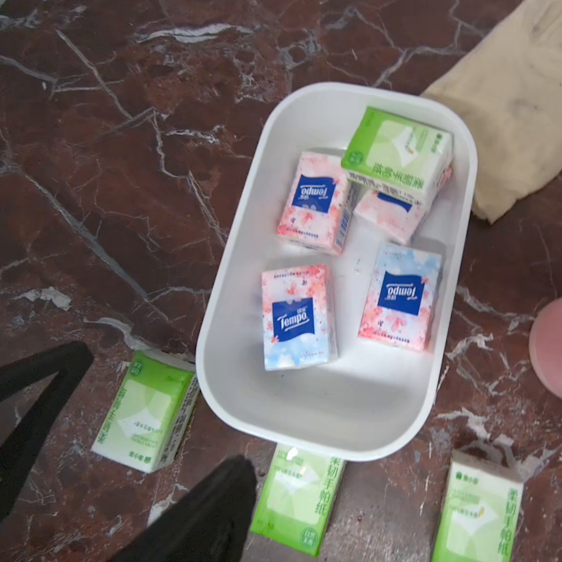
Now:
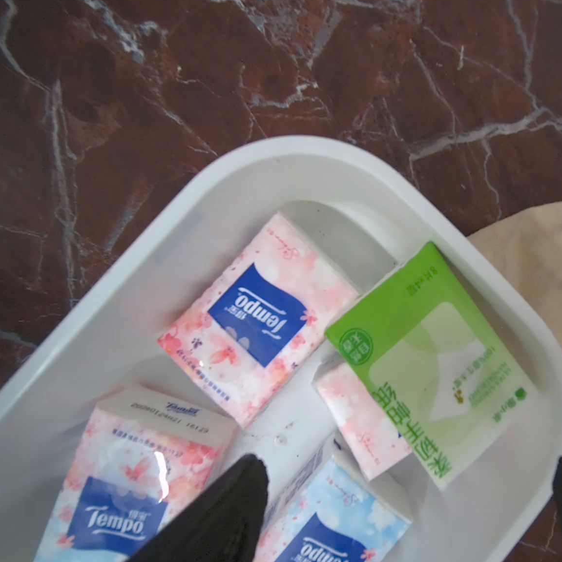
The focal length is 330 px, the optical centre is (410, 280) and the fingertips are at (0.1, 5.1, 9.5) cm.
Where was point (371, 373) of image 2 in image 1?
[367, 163]
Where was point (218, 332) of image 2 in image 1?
[300, 209]
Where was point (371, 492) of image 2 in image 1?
[409, 248]
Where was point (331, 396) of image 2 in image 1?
[364, 211]
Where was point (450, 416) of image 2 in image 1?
[411, 161]
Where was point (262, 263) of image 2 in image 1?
[305, 171]
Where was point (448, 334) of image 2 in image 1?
[391, 131]
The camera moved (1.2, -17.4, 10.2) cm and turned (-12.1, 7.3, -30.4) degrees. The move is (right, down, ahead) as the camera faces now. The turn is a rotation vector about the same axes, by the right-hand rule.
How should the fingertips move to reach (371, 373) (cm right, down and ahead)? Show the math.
Match in image 1: (367, 163)
Lens distortion: small
Without the rotation = (367, 163) rotated by (12.1, -7.3, 30.4) degrees = (412, 59)
Disparity in y = 59 - 373 = -314 px
Pixels from centre = 59 - 280 = -221 px
Depth = (focal length * move down - pixels from centre * move ahead) / disparity = (330 * (-17.4) - (-221) * 10.2) / (-314) = (-5742 - (-2254.2)) / (-314) = -3487.8 / (-314) = 11.1 cm
Right of the camera ~ -1.3 cm
Down from the camera ~ 2.9 cm
Offset = (right, down, depth) - fingertips = (-1.3, 2.9, 11.1) - (0.1, 5.1, 9.5) = (-1.4, -2.2, 1.6) cm
If I closed now, would that point be between the fingertips? no
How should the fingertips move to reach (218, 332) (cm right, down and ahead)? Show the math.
Match in image 1: (300, 209)
Lens distortion: small
Without the rotation = (300, 209) rotated by (12.1, -7.3, 30.4) degrees = (319, 63)
Disparity in y = 63 - 332 = -269 px
Pixels from centre = 63 - 280 = -217 px
Depth = (focal length * move down - pixels from centre * move ahead) / disparity = (330 * (-17.4) - (-217) * 10.2) / (-269) = (-5742 - (-2213.4)) / (-269) = -3528.6 / (-269) = 13.1 cm
Right of the camera = (x - centre x) * depth / focal length = (218 - 410) * 13.1 / 330 = -7.6 cm
Down from the camera = (y - centre y) * depth / focal length = (332 - 280) * 13.1 / 330 = 2.1 cm
Offset = (right, down, depth) - fingertips = (-7.6, 2.1, 13.1) - (0.1, 5.1, 9.5) = (-7.7, -3.0, 3.6) cm
If I closed now, would that point be between the fingertips? no
